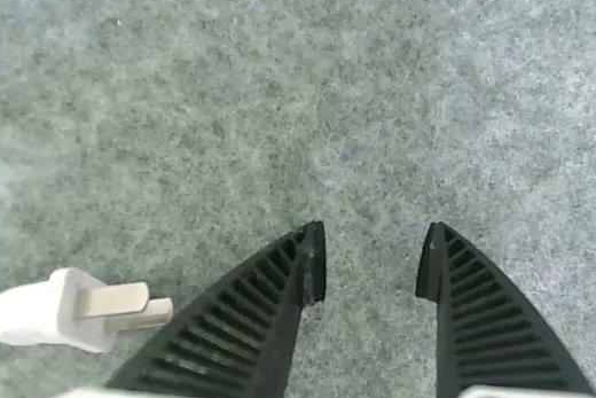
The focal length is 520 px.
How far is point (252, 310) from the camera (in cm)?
9.7
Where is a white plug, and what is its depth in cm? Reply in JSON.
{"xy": [71, 309], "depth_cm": 11.3}
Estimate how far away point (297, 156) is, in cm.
13.7
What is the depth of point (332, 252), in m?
0.137
